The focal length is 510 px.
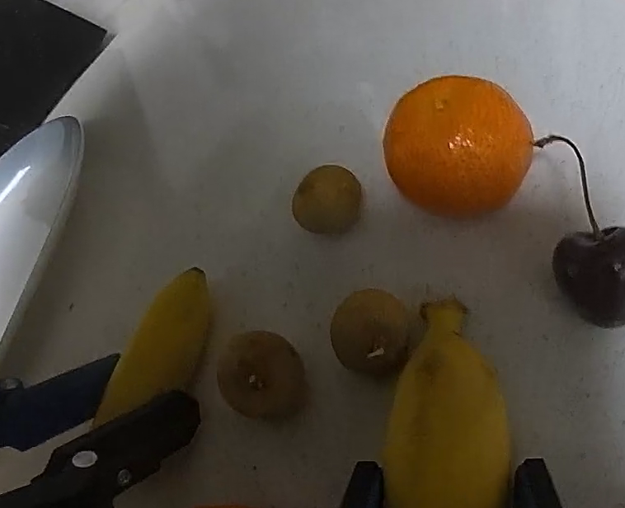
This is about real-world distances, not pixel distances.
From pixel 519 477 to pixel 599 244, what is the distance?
61mm

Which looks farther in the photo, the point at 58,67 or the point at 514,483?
the point at 58,67

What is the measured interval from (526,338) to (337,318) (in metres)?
0.053

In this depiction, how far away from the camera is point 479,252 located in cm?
15.1

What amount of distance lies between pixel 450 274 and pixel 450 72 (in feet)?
0.324

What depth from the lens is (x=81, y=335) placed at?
0.719 ft

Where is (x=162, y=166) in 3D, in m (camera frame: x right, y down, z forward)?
(-0.079, -0.046, 0.254)

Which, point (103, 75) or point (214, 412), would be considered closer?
point (214, 412)

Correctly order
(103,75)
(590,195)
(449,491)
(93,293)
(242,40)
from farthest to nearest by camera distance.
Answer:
(103,75) > (242,40) > (93,293) > (590,195) > (449,491)

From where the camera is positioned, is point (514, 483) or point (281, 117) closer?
point (514, 483)

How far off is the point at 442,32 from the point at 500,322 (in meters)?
0.151

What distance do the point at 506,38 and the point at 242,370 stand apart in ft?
0.576

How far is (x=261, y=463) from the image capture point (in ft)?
0.483

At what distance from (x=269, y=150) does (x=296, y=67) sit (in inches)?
2.30

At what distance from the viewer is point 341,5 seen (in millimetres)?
270

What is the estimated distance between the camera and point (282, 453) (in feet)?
0.478

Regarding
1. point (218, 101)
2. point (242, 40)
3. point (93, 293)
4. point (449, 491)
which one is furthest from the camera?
point (242, 40)

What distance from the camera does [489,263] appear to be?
0.148 m

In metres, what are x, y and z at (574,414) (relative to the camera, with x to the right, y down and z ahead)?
(0.067, 0.041, 0.114)

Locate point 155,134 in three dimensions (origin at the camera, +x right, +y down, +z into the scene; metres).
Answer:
(-0.092, -0.069, 0.277)

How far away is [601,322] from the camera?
11.6 cm

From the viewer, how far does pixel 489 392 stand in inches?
4.30

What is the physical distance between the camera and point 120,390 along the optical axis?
0.511ft
